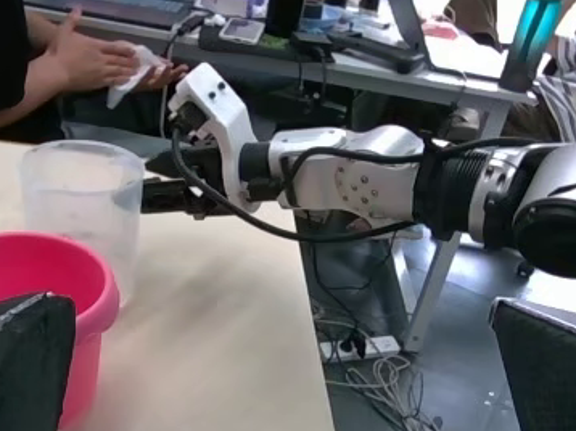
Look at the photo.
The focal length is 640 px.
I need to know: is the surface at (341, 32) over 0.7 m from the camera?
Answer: Yep.
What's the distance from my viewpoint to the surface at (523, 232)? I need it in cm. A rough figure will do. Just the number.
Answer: 38
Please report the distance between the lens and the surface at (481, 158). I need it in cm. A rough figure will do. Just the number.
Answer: 43
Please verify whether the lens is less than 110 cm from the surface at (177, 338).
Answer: Yep.
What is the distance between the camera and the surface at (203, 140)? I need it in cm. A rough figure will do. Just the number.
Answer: 52
